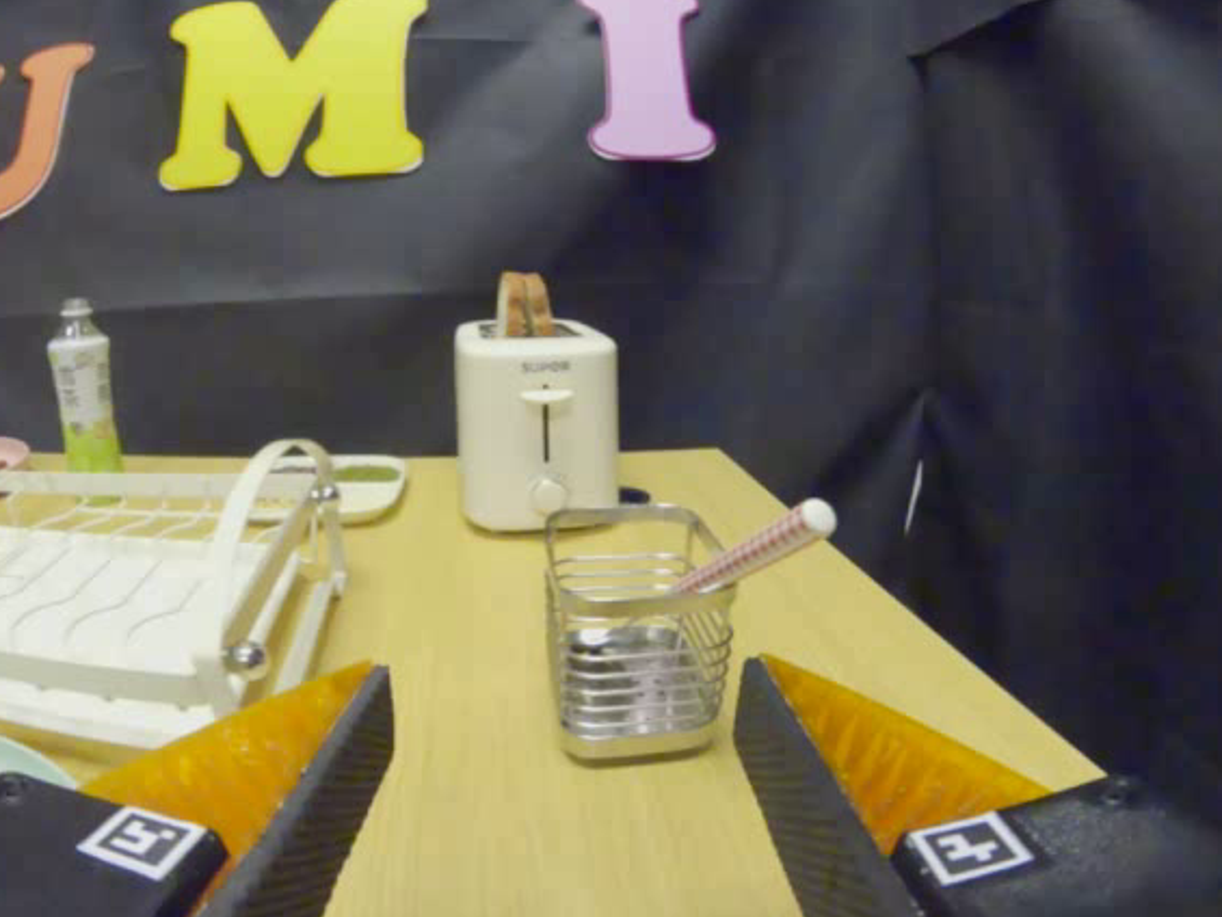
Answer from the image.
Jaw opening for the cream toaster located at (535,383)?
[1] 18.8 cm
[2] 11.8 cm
[2]
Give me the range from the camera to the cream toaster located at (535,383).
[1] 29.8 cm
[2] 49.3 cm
[2]
